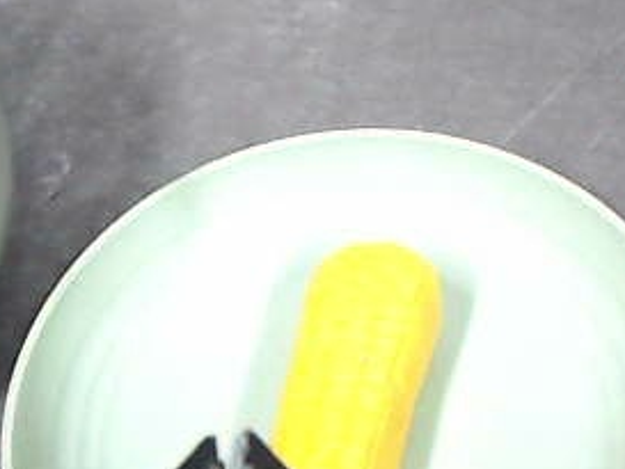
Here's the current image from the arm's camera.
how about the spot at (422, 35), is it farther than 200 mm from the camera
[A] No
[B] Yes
B
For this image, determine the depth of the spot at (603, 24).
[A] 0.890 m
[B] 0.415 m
B
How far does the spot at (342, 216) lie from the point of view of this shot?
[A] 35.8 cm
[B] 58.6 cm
A
